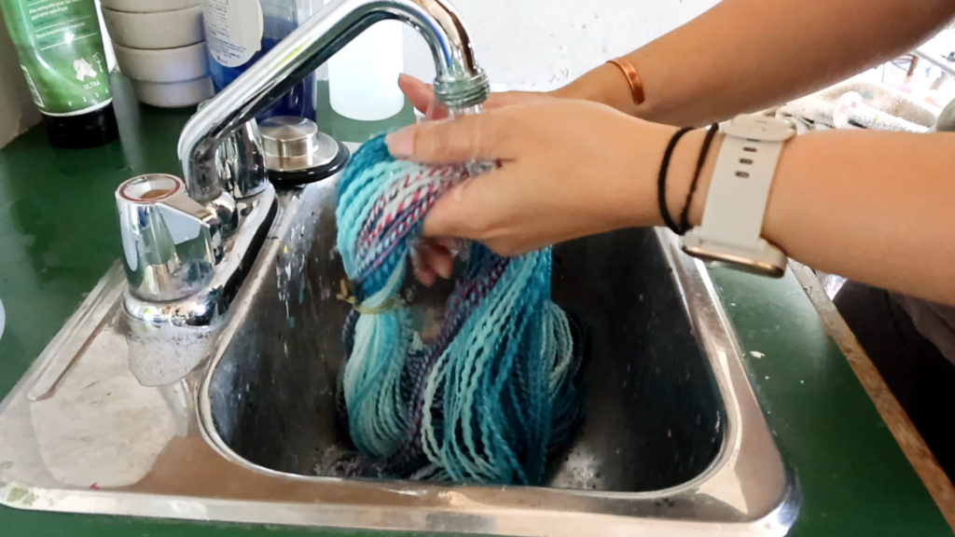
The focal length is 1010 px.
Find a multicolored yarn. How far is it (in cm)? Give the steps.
Pixel: (473, 349)
Opposite edges: (361, 148), (510, 481)
Apparent span = sqrt((510 - 361)**2 + (481 - 148)**2) = 365 px
Actual span ~ 23.4 cm
Distance = focal length * actual span / apparent span = 1010 * 23.4 / 365 = 64.8 cm
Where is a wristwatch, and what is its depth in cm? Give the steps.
Pixel: (742, 197)
Opposite edges: (728, 264), (755, 115)
Apparent span = sqrt((755 - 728)**2 + (264 - 115)**2) = 151 px
Actual span ~ 7.6 cm
Distance = focal length * actual span / apparent span = 1010 * 7.6 / 151 = 50.8 cm
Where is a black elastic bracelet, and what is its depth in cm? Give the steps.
Pixel: (697, 178)
Opposite edges: (679, 233), (713, 123)
Apparent span = sqrt((713 - 679)**2 + (233 - 123)**2) = 115 px
Actual span ~ 6.0 cm
Distance = focal length * actual span / apparent span = 1010 * 6.0 / 115 = 52.7 cm
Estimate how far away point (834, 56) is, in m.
0.702
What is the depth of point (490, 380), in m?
0.639
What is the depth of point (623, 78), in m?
0.700
